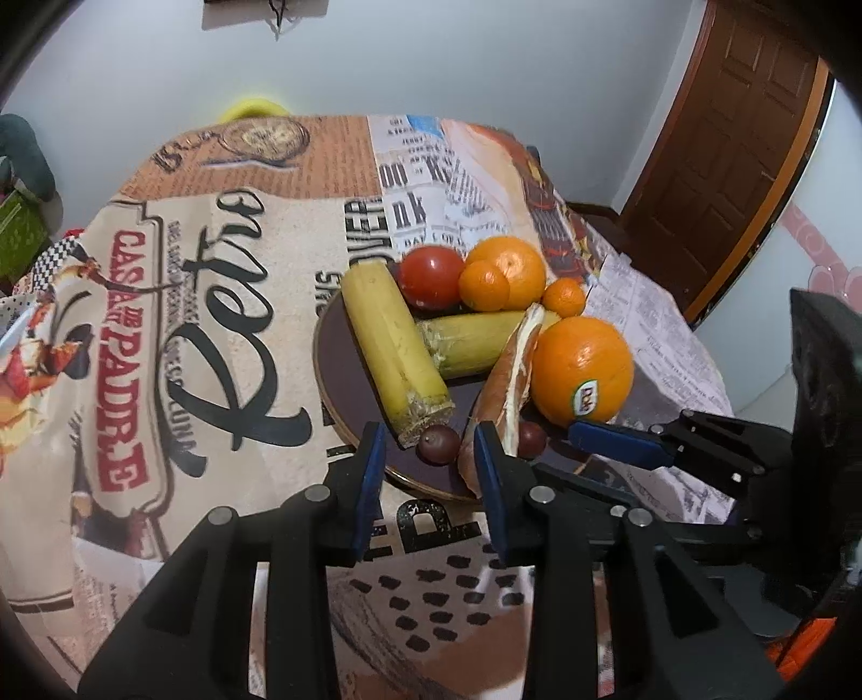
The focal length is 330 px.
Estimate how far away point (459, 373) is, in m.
0.190
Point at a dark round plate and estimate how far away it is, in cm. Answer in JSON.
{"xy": [345, 377], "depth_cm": 17.3}
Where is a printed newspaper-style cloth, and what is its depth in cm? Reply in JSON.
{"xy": [216, 323], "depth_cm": 19.2}
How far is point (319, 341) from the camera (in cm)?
18.1
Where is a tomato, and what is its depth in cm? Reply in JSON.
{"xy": [431, 275], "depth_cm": 21.3}
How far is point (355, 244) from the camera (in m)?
0.284
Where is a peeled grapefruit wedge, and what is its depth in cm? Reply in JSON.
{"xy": [512, 366], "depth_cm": 15.9}
